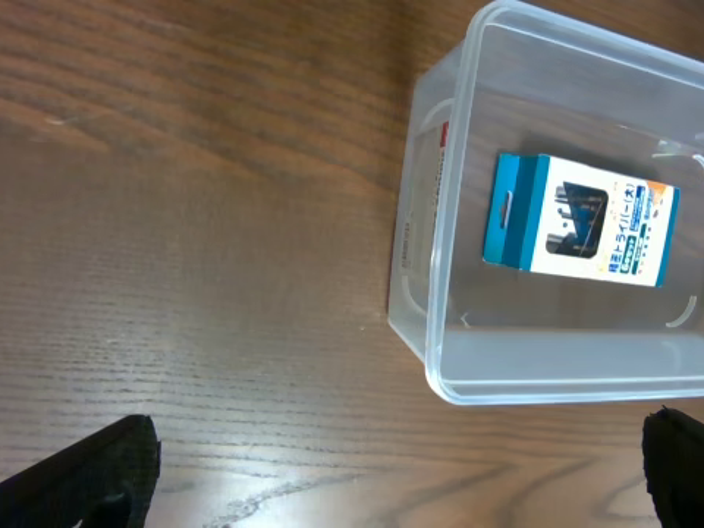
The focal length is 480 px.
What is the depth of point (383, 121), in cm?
29.3
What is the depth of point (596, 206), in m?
0.321
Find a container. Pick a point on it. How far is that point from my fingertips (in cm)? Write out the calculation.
Where the fingertips would meet: at (413, 433), depth ≈ 9.5 cm
Container: at (549, 87), depth ≈ 29.7 cm
Forward = object depth − fingertip depth = 29.7 − 9.5 = 20.2 cm
Right of the fingertips ≈ 8.3 cm
Down from the fingertips ≈ -14.5 cm
Straight-line distance = √(forward² + right² + down²) = √(20.2² + 8.3² + (-14.5)²) = 26.2 cm
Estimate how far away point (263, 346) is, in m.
0.282
